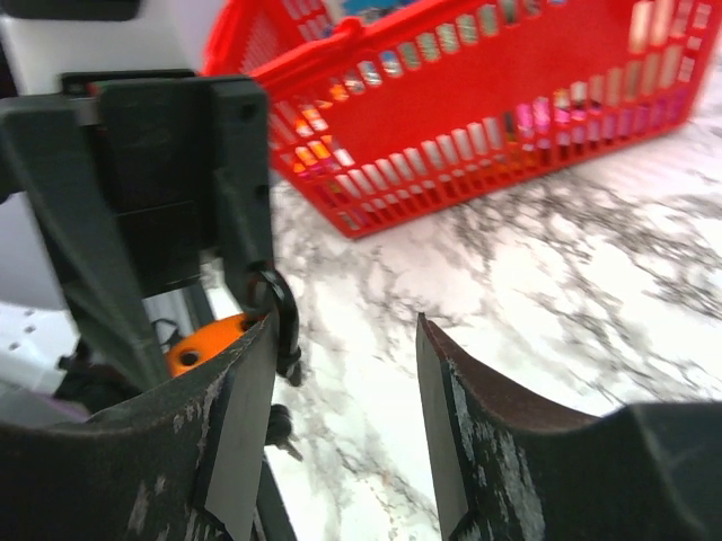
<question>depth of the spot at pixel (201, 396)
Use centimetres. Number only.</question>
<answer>8</answer>
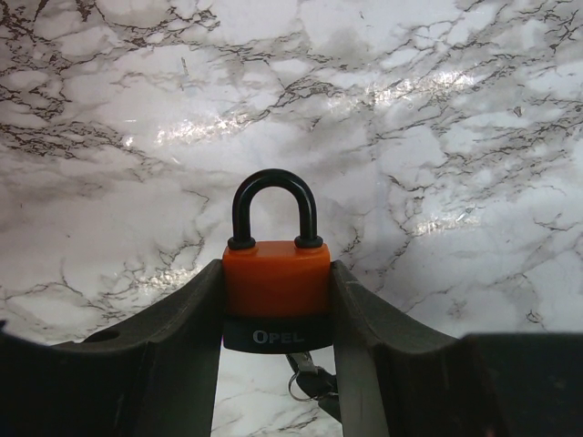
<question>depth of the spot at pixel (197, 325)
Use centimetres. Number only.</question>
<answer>10</answer>
